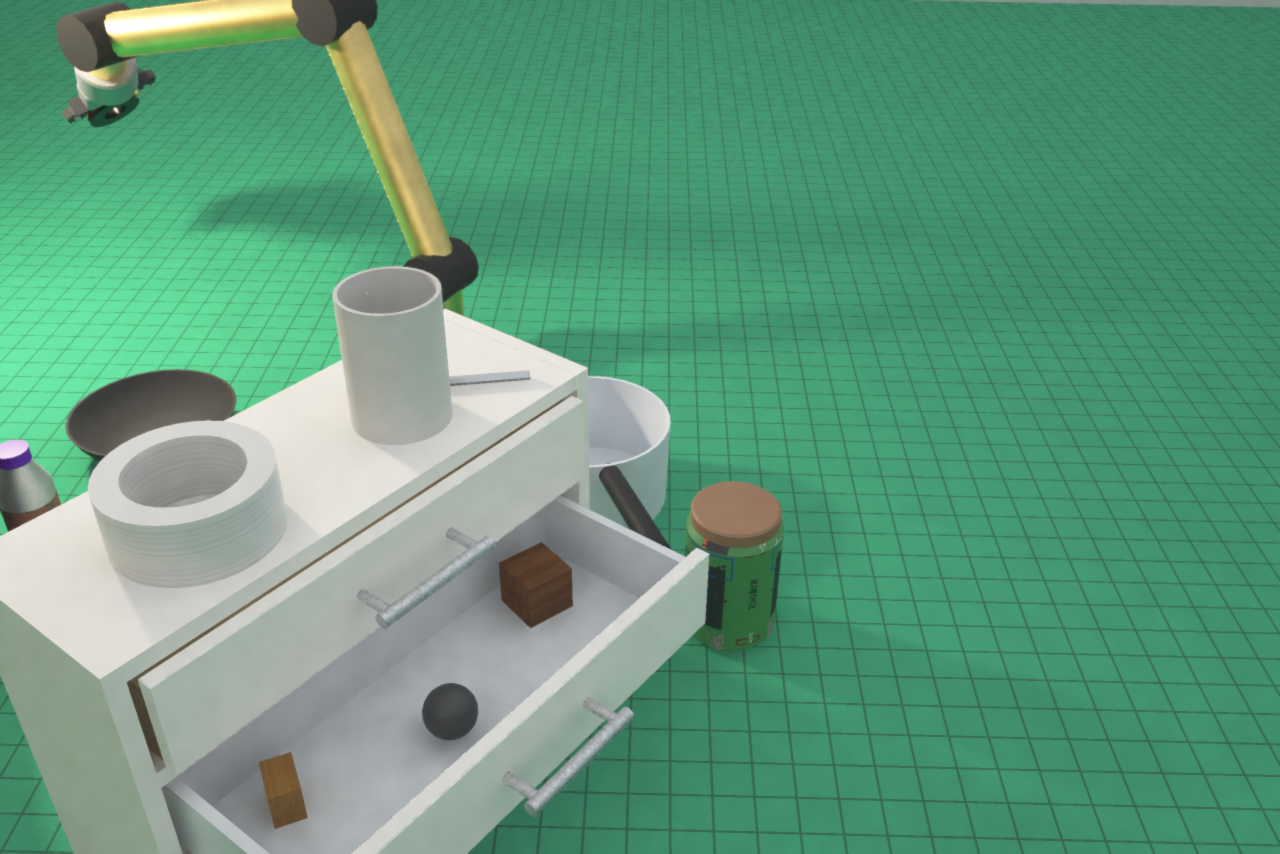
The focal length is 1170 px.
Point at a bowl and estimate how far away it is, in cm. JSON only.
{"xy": [146, 407], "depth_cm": 135.7}
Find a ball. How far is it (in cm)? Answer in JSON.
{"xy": [450, 711], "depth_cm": 81.5}
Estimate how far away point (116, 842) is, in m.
0.782
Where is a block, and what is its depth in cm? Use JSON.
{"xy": [536, 584], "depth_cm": 91.5}
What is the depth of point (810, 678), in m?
1.038
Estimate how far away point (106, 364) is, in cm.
146.6
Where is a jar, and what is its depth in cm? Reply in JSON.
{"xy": [737, 561], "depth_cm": 99.9}
